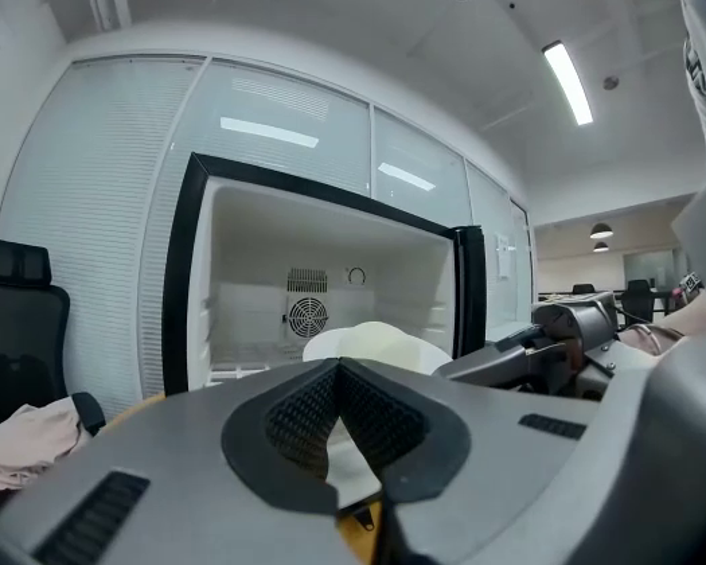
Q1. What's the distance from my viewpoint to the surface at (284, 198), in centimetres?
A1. 17.4 cm.

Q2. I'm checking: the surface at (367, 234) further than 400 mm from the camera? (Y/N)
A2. N.

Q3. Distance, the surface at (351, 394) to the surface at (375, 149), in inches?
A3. 51.3 in.

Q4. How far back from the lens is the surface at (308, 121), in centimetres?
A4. 87.0 cm.

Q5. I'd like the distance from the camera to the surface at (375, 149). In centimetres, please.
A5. 107.3 cm.

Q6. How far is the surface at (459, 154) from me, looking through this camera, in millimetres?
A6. 1537 mm.

